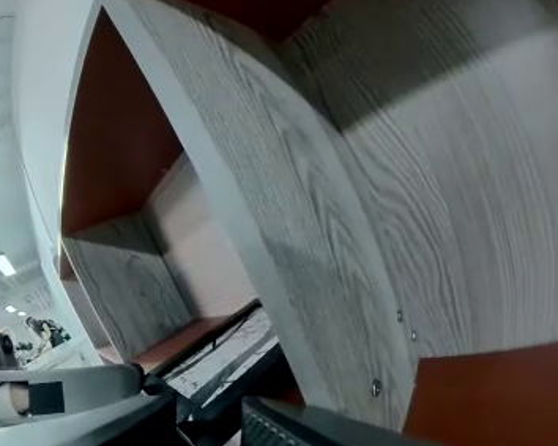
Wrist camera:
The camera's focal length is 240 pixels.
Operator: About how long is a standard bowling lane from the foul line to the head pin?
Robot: About 18 metres (60 feet)
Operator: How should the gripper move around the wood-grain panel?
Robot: Move slowly and keep clear of the panel's edge so that neither it nor the gripper gets scraped.
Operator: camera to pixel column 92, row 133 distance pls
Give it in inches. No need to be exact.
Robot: 6 in.
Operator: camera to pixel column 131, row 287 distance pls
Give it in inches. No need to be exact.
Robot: 11 in.
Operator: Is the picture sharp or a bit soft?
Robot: A bit soft
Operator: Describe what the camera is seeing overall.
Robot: The camera is tilted and close to a shelving unit with grey wood-grain panels and reddish-brown surfaces. Dark gripper parts show along the bottom edge. On the left, part of a bright room with ceiling lights is visible in the background.
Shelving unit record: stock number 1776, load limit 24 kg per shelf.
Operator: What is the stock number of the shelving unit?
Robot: 1776
